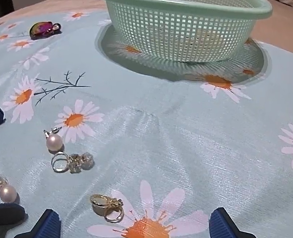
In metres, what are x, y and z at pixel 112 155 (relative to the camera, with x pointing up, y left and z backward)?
(-0.022, 0.021, -0.136)

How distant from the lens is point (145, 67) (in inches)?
8.50

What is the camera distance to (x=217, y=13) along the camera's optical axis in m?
0.159

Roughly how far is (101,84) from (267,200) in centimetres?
15.8

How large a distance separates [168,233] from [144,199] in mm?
23

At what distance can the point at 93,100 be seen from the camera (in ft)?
0.582

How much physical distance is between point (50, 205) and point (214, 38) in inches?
7.38

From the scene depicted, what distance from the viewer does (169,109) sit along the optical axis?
0.168 m

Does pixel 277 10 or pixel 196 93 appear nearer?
pixel 196 93

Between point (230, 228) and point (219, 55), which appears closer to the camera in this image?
point (230, 228)

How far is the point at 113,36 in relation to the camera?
0.274 m

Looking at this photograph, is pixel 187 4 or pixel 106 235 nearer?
pixel 106 235

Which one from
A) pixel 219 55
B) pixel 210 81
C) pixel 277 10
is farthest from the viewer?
pixel 277 10

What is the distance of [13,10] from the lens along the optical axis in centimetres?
144.7

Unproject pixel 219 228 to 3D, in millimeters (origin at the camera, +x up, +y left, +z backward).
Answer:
(-49, -35, -91)

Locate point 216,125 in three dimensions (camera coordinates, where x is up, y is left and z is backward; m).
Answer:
(-0.004, -0.050, -0.155)

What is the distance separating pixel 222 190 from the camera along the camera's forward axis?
11.7cm

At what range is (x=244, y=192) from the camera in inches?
4.56

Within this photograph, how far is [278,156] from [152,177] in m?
0.089

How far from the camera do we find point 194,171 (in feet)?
0.417

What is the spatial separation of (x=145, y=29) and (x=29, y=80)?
0.412 ft

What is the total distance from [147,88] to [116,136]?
59 mm

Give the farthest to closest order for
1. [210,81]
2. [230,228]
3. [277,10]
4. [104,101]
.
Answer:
1. [277,10]
2. [210,81]
3. [104,101]
4. [230,228]
